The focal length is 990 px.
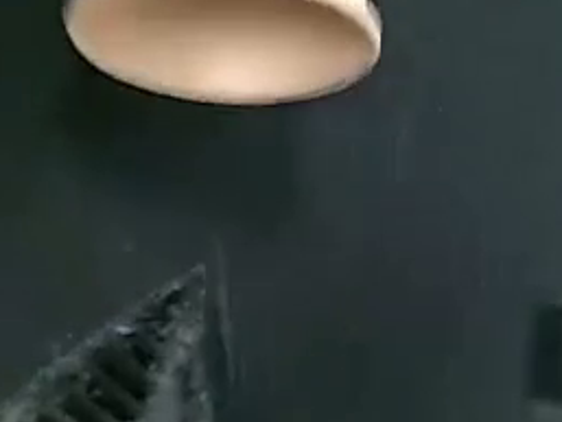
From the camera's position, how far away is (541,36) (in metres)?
0.366

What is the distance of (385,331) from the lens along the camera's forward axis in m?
0.316

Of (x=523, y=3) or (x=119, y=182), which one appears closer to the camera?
(x=119, y=182)

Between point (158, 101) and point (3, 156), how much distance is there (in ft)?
0.151

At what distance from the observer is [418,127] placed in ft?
1.084

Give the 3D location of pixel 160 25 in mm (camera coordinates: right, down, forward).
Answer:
(-28, -44, 233)

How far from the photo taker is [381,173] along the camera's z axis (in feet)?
1.052

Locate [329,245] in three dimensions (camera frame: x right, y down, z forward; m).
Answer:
(0.015, 0.011, 0.307)

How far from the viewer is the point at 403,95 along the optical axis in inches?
12.91

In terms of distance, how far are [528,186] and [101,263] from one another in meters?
0.167

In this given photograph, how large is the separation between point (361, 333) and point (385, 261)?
25 mm

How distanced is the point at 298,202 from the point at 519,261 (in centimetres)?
9.6

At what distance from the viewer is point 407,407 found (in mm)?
319

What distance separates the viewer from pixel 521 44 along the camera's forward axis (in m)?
0.360

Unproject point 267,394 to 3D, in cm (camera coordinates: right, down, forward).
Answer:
(-0.4, 5.3, 29.0)

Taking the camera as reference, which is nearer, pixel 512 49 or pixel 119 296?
pixel 119 296

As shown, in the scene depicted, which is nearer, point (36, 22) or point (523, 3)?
point (36, 22)

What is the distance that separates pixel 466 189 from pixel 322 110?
0.212ft

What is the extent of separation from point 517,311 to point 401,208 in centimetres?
6.2

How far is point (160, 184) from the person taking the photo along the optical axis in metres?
0.276

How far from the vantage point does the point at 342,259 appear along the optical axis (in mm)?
309
